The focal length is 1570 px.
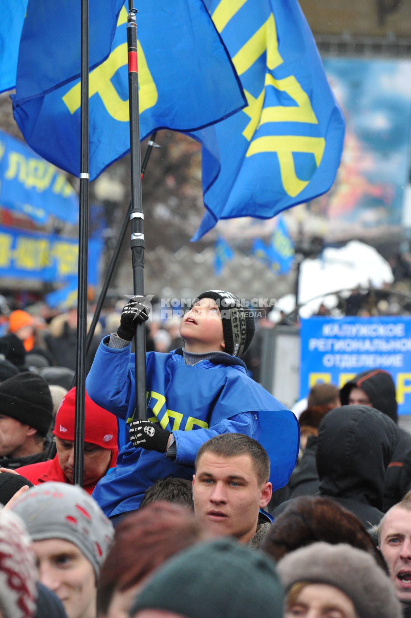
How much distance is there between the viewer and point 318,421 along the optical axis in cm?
951

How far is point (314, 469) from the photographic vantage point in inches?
329

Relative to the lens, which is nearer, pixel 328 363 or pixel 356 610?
pixel 356 610

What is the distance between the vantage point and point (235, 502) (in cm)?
539

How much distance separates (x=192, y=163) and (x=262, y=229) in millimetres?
7110

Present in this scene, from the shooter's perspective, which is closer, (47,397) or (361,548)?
(361,548)

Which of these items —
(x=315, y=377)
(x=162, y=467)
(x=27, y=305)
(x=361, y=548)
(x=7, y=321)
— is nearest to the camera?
(x=361, y=548)

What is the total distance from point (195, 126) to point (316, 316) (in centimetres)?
930

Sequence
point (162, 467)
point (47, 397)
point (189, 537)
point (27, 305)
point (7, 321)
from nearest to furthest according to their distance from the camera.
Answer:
point (189, 537), point (162, 467), point (47, 397), point (7, 321), point (27, 305)

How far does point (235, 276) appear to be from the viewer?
6125 cm

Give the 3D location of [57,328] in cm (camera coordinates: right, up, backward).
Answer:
(-183, -24, -1931)

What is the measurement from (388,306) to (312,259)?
10.1ft

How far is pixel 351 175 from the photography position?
61719mm

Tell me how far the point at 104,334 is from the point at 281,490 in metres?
11.9

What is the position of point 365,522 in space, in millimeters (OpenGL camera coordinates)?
(643, -859, -6309)

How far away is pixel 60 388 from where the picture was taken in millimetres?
9789

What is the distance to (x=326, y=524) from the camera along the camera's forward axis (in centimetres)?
394

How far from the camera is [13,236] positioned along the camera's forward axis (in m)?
23.2

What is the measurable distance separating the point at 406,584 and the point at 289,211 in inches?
2182

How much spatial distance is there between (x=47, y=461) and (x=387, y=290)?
8508mm

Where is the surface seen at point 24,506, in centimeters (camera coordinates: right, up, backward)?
(-41, -45, -356)

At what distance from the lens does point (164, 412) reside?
6355mm
